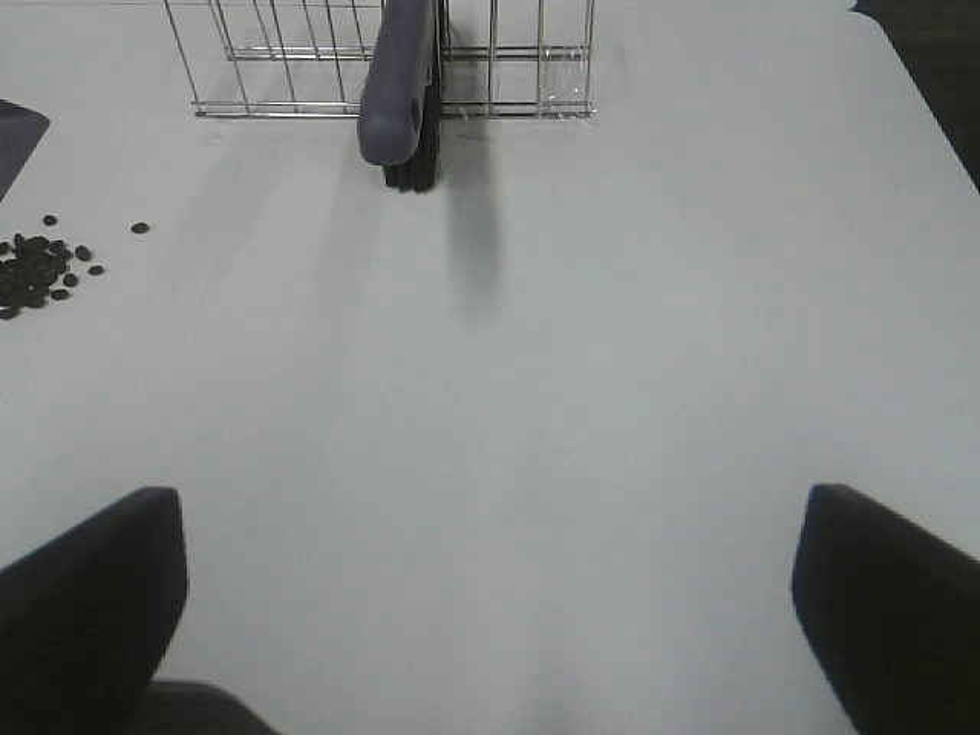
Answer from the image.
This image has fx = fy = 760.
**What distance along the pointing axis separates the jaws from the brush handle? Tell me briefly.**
Estimated 26.4 cm.

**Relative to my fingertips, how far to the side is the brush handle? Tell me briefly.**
About 4.1 cm to the left, I think.

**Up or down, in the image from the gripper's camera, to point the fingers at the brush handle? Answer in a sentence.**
Shift up, then it points at the brush handle.

